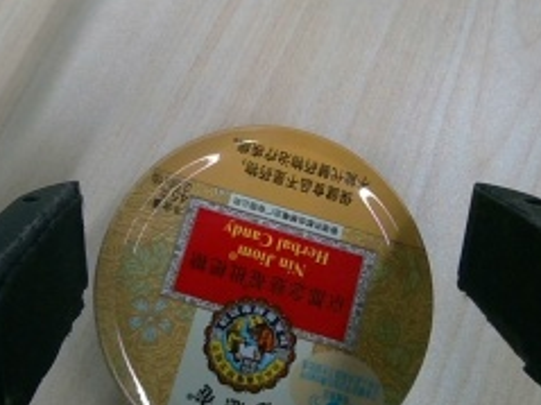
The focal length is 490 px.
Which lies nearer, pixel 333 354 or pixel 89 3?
pixel 333 354

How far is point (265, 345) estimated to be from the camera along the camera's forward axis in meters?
0.100

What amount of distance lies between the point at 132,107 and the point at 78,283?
0.180ft

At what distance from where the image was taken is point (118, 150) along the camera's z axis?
0.125 metres

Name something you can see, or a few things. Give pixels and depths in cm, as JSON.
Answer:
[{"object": "tin", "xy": [265, 283], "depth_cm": 10.2}]

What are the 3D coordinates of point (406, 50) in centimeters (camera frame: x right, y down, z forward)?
(3.8, -4.3, 14.1)

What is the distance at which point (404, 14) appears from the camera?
0.142 metres

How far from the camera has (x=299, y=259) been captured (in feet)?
0.340

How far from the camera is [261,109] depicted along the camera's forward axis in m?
0.132

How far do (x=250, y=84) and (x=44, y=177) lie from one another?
6.0 centimetres

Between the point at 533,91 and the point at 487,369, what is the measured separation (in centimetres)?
7.8

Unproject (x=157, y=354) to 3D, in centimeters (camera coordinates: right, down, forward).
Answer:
(-2.3, 3.0, 9.7)

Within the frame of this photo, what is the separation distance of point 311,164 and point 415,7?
2.71 inches

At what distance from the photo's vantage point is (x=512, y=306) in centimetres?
8.7

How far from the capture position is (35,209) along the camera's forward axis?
0.256 feet

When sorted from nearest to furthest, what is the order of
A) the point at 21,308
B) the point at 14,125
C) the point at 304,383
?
the point at 21,308
the point at 304,383
the point at 14,125

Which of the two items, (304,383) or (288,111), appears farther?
(288,111)

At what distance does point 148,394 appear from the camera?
95 mm
